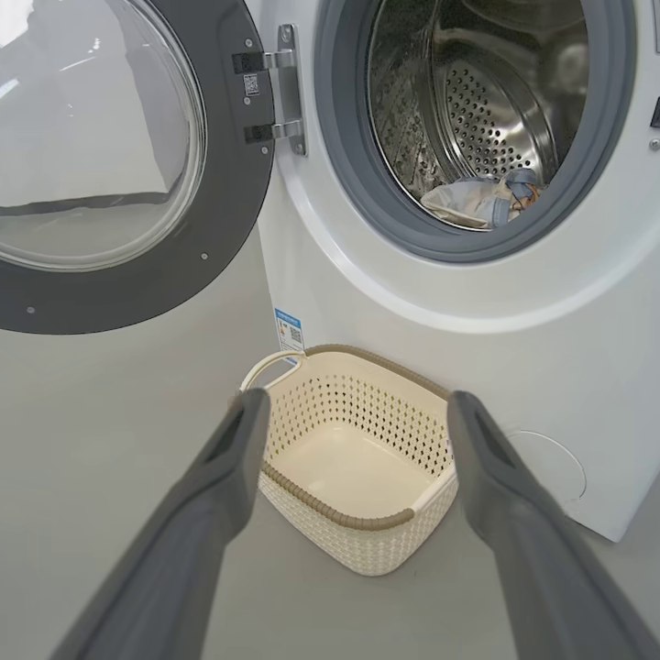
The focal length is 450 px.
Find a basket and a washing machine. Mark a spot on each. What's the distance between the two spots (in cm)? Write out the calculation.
Basket: pixel (358, 482), depth ≈ 59.4 cm
Washing machine: pixel (452, 198), depth ≈ 55.7 cm
Gap in the image plane ≈ 38.2 cm
Depth gap = 59.4 - 55.7 = 3.7 cm
Distance = sqrt(gap in the image plane^2 + depth gap^2) = sqrt(38.2^2 + 3.7^2) = 38.4 cm
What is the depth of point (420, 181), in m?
0.622
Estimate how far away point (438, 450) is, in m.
0.561
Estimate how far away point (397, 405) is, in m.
0.598
